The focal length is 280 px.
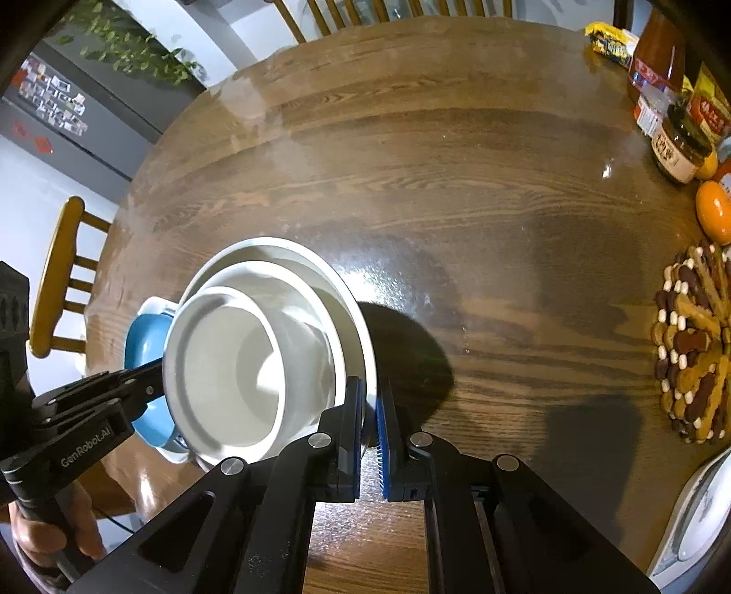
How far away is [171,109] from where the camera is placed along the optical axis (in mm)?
821

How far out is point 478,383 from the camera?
0.157 m

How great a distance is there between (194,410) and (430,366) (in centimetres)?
14.1

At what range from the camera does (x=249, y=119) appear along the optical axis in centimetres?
30.7

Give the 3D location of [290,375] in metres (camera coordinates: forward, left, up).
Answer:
(0.104, 0.028, -0.024)

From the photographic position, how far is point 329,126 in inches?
9.73

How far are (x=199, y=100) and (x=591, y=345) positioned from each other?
2.553 feet

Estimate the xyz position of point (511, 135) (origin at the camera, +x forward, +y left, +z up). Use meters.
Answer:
(0.184, -0.129, 0.154)

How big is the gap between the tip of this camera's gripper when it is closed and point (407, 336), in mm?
60

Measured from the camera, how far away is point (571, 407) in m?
0.134

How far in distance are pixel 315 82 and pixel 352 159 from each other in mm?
192

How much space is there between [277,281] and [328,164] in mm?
159

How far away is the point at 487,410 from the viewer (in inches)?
5.98

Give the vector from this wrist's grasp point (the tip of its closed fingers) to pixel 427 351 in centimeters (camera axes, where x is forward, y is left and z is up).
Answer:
(4.2, -3.9, 1.2)

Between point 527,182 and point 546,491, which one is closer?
point 546,491

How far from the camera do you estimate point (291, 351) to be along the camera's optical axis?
0.352ft

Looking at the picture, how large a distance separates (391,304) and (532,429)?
12.4 cm

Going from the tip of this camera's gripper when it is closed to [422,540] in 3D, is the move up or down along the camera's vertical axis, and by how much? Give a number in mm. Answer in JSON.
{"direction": "down", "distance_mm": 117}

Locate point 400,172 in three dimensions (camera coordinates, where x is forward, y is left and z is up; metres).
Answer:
(0.207, -0.030, 0.113)

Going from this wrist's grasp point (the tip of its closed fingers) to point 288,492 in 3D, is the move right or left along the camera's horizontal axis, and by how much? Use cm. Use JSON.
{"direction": "left", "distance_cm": 1.8}

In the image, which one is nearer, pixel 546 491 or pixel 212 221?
pixel 546 491

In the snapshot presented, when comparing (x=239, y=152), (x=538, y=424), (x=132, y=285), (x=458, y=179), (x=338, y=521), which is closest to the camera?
(x=538, y=424)

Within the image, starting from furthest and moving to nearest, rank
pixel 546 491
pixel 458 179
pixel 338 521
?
pixel 458 179 > pixel 338 521 > pixel 546 491

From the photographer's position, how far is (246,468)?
0.063 metres

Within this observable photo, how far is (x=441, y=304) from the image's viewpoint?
17.5 cm

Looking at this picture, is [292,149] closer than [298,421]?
No

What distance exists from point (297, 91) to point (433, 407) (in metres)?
0.403
